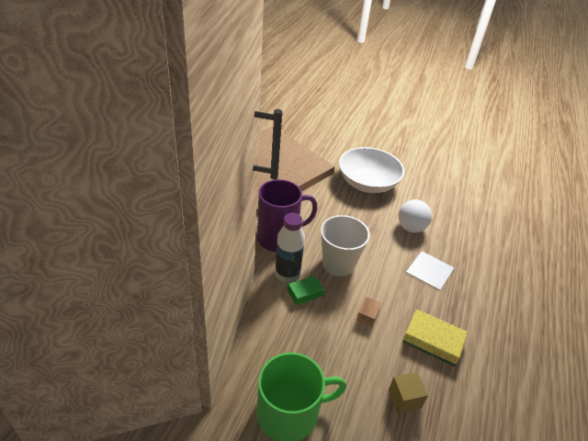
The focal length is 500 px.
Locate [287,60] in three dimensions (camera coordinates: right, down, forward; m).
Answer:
(-0.021, -0.502, 1.555)

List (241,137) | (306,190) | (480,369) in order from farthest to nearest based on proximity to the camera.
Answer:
(306,190) > (480,369) > (241,137)

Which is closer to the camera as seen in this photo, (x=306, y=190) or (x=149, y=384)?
(x=149, y=384)

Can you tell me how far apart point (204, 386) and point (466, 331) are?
430 mm

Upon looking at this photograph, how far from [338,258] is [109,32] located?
602 millimetres

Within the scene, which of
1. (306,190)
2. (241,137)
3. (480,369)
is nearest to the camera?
(241,137)

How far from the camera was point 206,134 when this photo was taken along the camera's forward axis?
440 mm

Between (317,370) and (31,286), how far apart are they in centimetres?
37.6

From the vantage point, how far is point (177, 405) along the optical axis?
0.672 meters

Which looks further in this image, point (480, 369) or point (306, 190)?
point (306, 190)

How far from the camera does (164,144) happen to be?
39.8 centimetres

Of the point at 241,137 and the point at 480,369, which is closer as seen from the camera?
the point at 241,137

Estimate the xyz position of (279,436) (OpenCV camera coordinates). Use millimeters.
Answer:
(-19, 292, 671)

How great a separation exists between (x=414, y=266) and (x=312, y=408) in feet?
1.301

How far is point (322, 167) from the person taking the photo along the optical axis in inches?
43.90

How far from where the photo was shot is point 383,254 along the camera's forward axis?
0.958m

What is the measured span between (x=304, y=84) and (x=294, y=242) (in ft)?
2.500

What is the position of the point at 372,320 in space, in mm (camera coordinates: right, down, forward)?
(131, 165, 818)

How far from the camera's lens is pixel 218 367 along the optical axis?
701 millimetres

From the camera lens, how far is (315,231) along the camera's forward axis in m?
0.993

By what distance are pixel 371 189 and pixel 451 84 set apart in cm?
67.9

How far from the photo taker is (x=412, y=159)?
1.207 metres

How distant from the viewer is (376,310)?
2.712 feet
